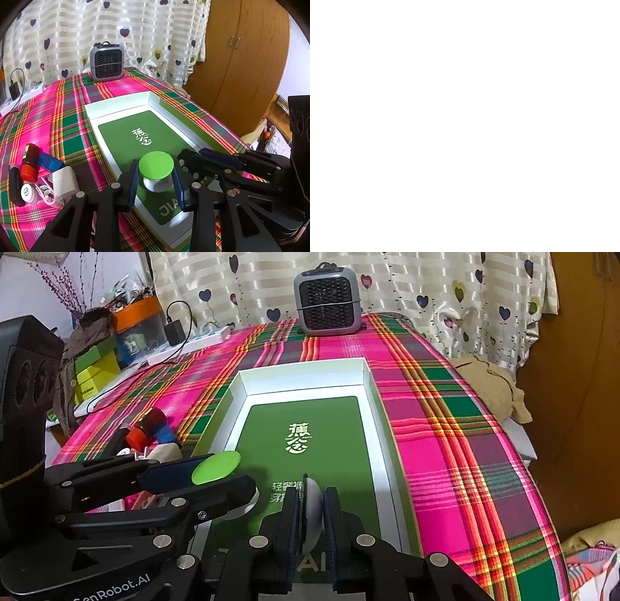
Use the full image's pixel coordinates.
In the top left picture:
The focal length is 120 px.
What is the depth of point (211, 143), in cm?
17.3
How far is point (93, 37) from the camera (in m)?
0.425
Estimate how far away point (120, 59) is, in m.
0.340
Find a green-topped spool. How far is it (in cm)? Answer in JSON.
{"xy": [156, 168], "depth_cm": 10.3}
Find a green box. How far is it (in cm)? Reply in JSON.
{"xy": [120, 101], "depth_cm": 22.5}
